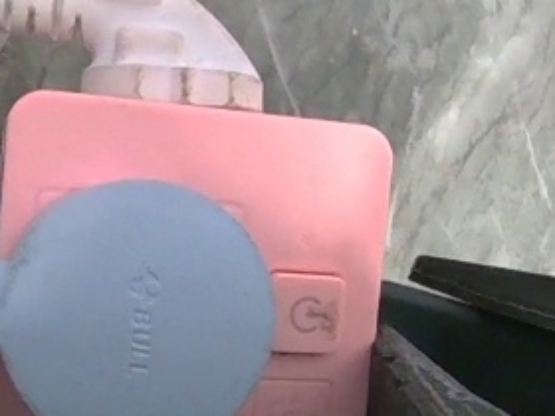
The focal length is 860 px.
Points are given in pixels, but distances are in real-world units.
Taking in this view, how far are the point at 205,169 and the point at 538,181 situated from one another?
18.5 cm

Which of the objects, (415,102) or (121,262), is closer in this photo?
(121,262)

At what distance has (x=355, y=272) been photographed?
0.435ft

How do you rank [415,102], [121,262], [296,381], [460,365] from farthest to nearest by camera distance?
1. [415,102]
2. [460,365]
3. [296,381]
4. [121,262]

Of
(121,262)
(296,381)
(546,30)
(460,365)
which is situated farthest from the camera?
(546,30)

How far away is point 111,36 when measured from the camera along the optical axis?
0.469ft

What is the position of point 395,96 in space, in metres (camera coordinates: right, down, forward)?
(0.032, -0.031, 0.241)

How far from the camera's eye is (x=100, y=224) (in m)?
0.11

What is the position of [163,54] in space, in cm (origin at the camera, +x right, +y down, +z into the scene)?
(-1.9, -2.6, 14.4)

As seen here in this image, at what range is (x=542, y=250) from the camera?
0.960 ft

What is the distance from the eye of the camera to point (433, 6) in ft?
0.80

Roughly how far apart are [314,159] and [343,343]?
2.9 centimetres

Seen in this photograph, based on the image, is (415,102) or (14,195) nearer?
(14,195)

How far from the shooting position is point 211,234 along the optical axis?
0.363ft

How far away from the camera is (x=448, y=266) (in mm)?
168

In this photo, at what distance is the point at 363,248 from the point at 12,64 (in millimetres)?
90

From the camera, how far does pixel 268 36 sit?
0.701 ft

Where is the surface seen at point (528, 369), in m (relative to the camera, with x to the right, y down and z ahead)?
(0.047, 0.031, 0.164)

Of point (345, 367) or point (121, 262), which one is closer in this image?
point (121, 262)

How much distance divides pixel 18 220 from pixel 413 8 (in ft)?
0.50

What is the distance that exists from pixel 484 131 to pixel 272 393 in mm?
158

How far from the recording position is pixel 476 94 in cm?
26.0

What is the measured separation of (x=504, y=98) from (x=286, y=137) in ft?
0.51
